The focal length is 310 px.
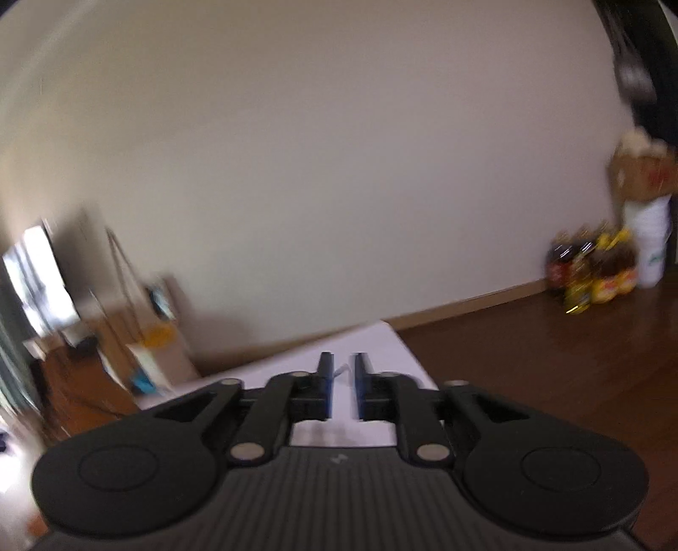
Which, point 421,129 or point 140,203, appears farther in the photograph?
point 140,203

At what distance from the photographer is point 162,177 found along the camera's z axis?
145.2 cm

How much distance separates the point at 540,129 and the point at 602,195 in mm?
535

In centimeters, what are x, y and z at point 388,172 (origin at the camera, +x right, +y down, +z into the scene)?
(22.7, -50.7, 136.2)

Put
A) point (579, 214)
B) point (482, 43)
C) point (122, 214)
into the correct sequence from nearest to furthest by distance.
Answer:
point (482, 43), point (579, 214), point (122, 214)

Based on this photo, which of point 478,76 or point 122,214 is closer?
point 478,76

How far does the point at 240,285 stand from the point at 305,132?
84.8 centimetres

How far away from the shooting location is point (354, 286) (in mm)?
1594

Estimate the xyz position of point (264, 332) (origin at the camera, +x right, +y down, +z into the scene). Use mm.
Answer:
(-417, 273, 1736)

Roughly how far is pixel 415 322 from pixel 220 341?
1135 mm

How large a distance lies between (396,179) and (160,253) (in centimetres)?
134.5

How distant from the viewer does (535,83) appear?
1.08 metres

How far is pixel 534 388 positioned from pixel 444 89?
4.321 ft

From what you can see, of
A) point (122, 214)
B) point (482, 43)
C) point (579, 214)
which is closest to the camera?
point (482, 43)

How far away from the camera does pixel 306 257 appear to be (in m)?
1.55

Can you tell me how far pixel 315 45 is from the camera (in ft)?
3.78

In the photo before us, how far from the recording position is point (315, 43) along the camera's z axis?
1147 millimetres

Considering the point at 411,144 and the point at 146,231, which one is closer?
the point at 411,144

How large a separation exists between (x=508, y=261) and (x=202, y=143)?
166.5 centimetres

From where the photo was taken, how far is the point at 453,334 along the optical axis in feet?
4.89

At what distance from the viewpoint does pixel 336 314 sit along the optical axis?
166.3 centimetres

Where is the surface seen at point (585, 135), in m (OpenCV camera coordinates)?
(1.283, -0.770, 1.125)

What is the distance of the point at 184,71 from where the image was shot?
122.3cm
